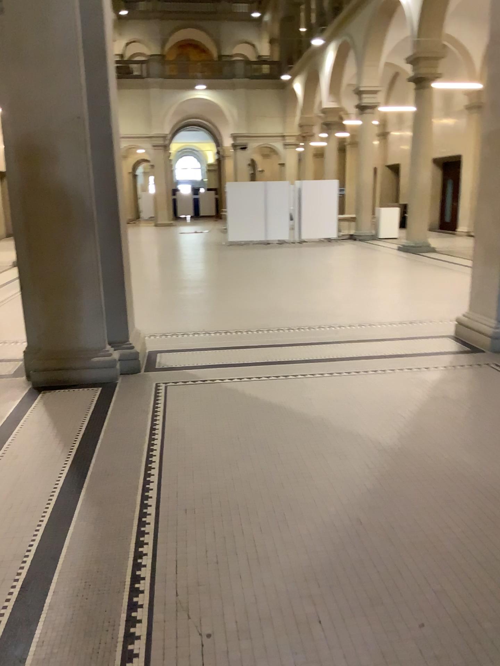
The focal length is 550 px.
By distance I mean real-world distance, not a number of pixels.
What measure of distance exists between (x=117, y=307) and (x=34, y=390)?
3.25 ft

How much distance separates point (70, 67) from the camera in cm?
429

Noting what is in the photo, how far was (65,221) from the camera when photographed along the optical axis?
450 cm

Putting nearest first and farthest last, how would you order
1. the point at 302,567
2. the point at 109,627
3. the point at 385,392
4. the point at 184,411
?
the point at 109,627 < the point at 302,567 < the point at 184,411 < the point at 385,392

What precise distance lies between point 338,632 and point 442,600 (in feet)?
1.47

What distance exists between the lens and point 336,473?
3088 millimetres

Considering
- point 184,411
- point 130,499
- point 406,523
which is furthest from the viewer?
point 184,411

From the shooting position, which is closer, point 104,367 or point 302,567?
point 302,567

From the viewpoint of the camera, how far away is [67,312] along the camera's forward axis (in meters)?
4.67

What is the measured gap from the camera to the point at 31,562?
93.2 inches

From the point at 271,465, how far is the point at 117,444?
3.33 ft

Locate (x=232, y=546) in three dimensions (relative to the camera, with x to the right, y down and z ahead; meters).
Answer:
(-0.08, 0.99, 2.46)

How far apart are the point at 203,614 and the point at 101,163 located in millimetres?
3698

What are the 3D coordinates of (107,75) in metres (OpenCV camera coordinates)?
(-1.18, -2.08, 4.58)

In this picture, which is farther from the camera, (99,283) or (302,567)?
(99,283)

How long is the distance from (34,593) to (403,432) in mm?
2374

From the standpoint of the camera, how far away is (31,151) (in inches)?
171

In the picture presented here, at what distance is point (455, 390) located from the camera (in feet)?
14.2

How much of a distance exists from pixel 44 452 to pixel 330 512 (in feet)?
5.94

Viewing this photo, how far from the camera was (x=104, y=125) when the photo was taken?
15.1 ft

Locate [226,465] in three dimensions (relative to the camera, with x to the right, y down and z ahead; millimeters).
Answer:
(-130, 816, 3209)

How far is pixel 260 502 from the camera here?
2.81 metres
